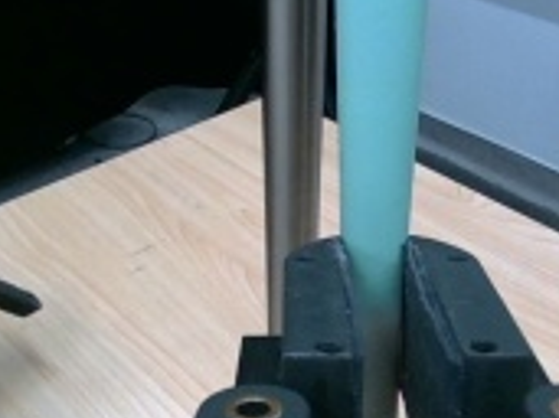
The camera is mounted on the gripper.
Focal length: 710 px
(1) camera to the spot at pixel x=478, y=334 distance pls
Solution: Around 3.0 inches.
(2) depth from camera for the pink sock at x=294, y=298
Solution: This image doesn't seem to have a pink sock in it.
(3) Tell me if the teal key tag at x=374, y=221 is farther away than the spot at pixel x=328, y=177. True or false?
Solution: I can't see the teal key tag here.
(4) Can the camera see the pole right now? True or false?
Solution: True.
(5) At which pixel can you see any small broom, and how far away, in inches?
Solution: This photo doesn't show any small broom.
